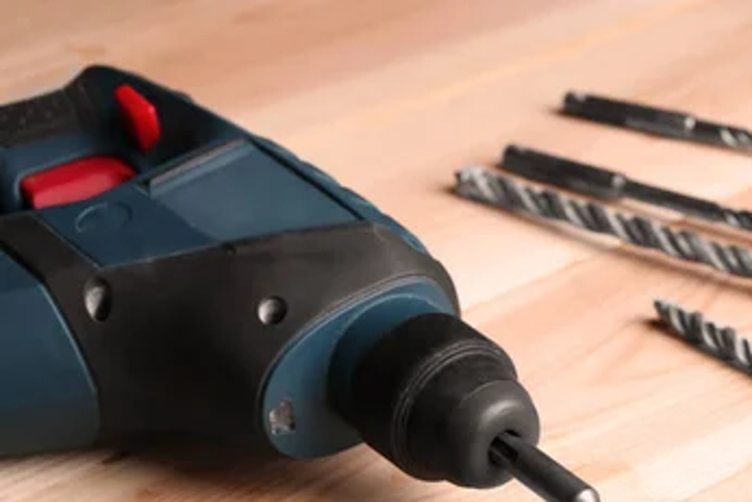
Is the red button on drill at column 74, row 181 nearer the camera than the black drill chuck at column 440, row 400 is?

No

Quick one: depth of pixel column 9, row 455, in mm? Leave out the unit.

847

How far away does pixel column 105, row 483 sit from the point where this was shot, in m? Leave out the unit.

0.85

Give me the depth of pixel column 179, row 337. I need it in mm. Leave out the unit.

815

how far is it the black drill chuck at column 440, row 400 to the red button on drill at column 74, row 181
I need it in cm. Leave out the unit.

20

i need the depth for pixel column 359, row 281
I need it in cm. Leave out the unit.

81

